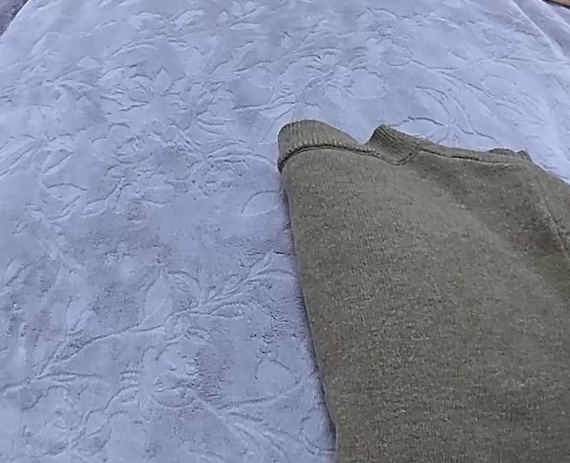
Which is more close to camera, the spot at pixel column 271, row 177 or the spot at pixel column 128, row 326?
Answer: spot at pixel column 128, row 326
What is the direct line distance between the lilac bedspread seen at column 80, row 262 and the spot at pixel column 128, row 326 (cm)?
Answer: 6.4
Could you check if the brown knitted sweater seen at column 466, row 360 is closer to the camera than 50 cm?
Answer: yes
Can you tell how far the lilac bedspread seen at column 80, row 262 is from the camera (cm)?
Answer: 30.4
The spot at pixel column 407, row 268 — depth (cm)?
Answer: 24.1
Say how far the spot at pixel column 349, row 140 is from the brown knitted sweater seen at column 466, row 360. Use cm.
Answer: 16.4
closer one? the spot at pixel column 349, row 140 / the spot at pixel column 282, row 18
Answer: spot at pixel column 349, row 140
